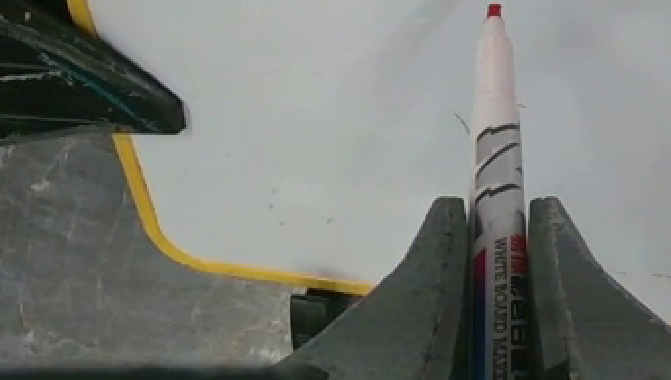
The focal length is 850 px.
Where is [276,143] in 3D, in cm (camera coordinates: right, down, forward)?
(-1.7, -1.5, 27.2)

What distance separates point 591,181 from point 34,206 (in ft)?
0.762

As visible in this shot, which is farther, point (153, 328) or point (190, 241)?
point (153, 328)

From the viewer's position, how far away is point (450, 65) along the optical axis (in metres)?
0.231

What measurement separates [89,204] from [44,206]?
0.019m

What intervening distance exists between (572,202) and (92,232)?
0.200 metres

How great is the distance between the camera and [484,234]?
4.76 inches

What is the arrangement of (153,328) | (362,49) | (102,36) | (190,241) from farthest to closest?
1. (153,328)
2. (190,241)
3. (102,36)
4. (362,49)

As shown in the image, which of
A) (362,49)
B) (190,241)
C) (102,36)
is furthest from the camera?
(190,241)

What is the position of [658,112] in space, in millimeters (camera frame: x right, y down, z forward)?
(88, -21, 218)

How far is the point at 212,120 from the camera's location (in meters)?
0.274

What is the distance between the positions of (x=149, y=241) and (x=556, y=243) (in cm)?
26.4

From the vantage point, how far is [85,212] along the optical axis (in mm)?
365

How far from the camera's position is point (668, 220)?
0.242 m

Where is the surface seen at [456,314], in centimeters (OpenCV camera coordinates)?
(1.3, 1.3, 9.2)

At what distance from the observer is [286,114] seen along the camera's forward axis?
0.861ft

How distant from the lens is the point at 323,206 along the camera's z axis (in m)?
0.285

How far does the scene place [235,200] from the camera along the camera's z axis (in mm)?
296

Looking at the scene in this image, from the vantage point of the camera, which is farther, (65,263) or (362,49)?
(65,263)

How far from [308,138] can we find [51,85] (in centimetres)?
7.4

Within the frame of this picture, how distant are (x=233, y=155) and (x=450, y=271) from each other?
0.184m

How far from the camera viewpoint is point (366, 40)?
23.4cm

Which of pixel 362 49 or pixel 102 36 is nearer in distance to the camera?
pixel 362 49
